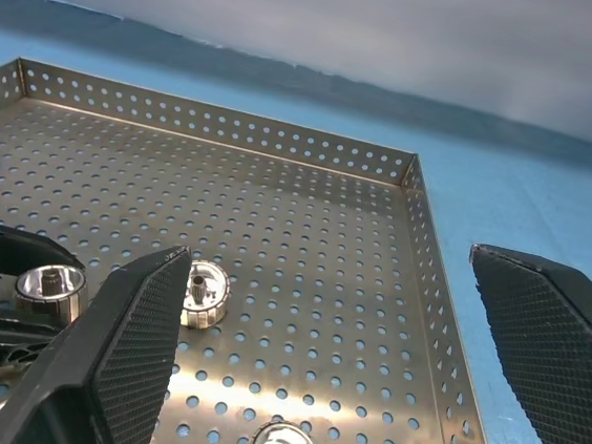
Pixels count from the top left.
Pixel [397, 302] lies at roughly 0.307 m from the camera.
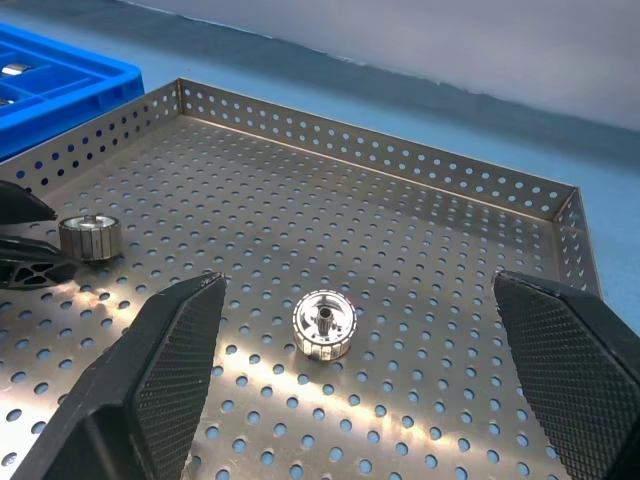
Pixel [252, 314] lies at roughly 0.252 m from the camera.
